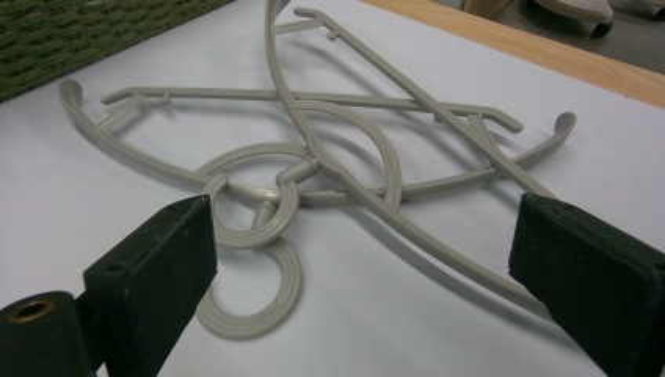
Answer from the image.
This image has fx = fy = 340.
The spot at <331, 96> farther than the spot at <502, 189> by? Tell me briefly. 45 mm farther.
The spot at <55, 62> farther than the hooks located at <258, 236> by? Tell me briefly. 124 mm farther.
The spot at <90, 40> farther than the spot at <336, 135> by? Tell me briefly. 61 mm farther.
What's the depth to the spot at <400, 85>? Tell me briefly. The spot at <400, 85> sits about 290 mm away.
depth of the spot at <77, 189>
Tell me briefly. 249 mm from the camera.
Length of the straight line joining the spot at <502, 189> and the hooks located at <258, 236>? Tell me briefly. About 169 mm.
